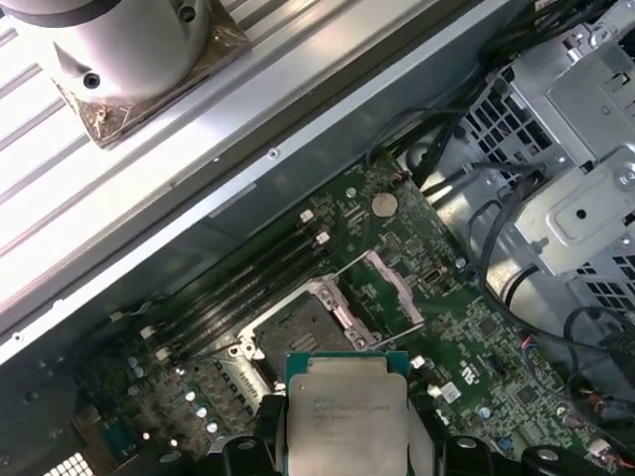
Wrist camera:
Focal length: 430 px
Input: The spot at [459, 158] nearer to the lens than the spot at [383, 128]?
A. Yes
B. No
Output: B.
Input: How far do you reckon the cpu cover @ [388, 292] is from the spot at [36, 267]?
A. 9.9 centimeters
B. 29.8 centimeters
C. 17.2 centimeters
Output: B.
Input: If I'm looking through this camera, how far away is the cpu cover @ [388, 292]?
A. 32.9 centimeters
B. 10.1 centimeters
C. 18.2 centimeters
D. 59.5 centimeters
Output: A.
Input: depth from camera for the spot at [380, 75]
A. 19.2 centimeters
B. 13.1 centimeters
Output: A.
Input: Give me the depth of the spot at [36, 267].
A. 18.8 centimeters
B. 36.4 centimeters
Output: B.
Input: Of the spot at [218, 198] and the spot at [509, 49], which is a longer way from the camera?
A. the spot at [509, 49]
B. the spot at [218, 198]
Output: A.
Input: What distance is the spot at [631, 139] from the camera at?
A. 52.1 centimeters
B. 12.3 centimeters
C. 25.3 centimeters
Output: C.
